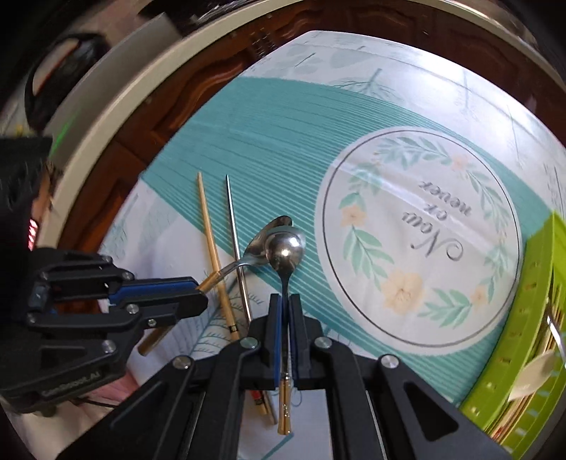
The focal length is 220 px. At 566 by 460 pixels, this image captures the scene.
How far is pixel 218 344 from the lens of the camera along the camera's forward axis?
0.157 meters

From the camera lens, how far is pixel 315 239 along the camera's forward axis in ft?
0.531

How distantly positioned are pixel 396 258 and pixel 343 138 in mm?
121

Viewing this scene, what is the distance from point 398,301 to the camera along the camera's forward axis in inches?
5.18

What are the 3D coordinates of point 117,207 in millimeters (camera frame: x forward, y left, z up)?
(336, 335, 73)

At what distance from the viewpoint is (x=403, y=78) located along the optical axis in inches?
7.53

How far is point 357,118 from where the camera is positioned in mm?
186

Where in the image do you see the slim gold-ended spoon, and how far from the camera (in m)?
(286, 248), 0.127 m

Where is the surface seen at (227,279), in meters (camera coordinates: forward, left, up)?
(0.171, 0.046, -0.029)

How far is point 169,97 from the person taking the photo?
29.8 centimetres

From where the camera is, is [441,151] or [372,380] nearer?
[372,380]

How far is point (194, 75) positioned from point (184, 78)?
24 mm

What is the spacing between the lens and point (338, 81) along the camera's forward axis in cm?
21.3

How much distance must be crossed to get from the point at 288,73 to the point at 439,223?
28.2 centimetres

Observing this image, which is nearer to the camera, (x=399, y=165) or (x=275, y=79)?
(x=399, y=165)

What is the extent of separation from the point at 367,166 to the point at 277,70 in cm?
23.4

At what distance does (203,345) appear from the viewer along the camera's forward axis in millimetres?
160

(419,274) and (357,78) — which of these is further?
(357,78)
